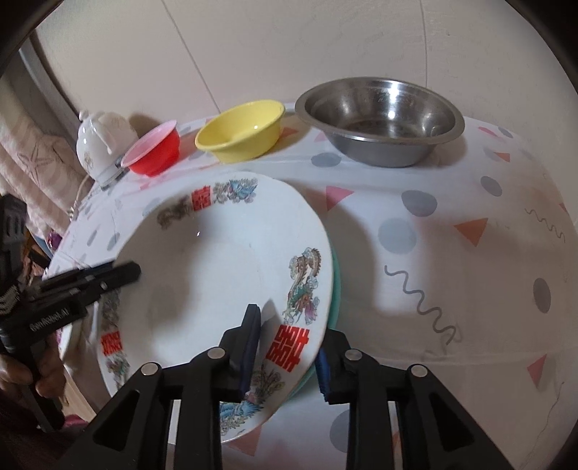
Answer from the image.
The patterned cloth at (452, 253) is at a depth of 13.0 cm.
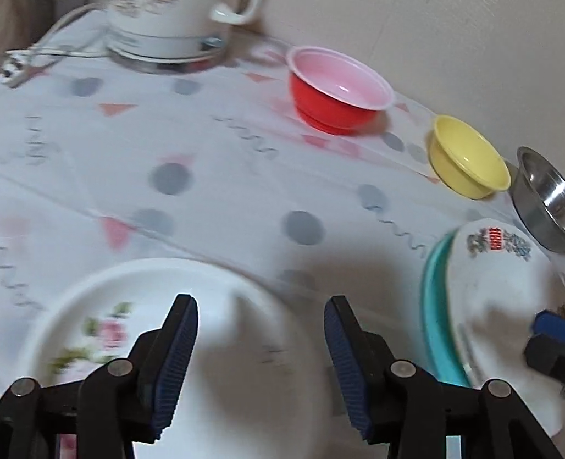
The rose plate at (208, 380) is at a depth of 16.9 cm.
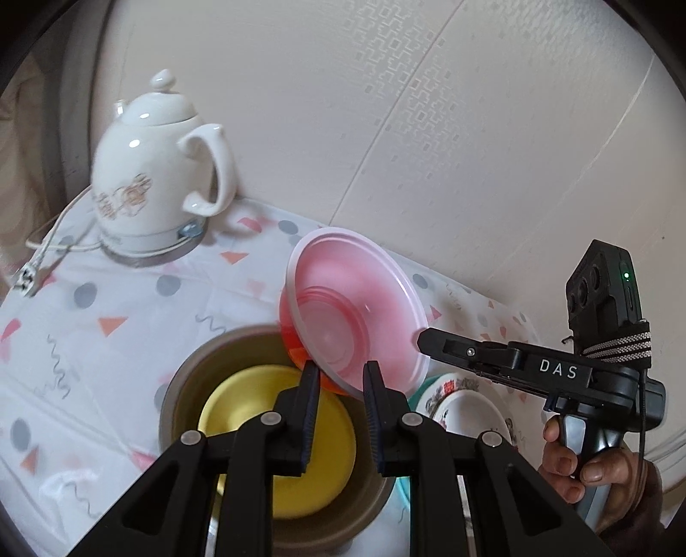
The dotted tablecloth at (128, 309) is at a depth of 19.6 cm.
